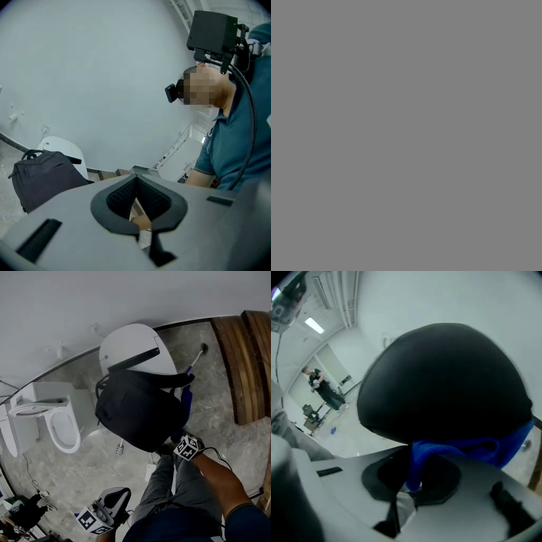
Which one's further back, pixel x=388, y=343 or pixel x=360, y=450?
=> pixel x=360, y=450
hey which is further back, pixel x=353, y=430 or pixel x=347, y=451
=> pixel x=353, y=430
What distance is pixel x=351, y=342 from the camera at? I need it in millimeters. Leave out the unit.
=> 2672
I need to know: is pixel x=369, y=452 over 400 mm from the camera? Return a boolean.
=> True
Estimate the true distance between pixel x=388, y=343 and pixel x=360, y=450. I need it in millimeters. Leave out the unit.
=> 1219
